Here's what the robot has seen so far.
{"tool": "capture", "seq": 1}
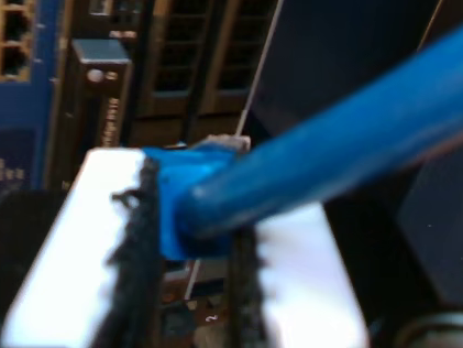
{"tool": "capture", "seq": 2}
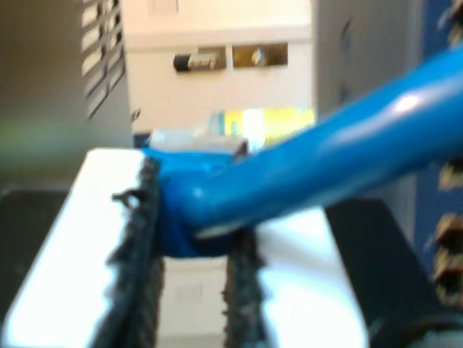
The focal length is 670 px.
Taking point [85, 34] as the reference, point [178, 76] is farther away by 98.9 in.
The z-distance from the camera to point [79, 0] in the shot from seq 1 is 10.3 in.
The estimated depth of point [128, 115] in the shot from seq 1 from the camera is 11.8 in.
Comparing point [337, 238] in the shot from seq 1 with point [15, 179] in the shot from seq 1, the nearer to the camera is point [337, 238] in the shot from seq 1.
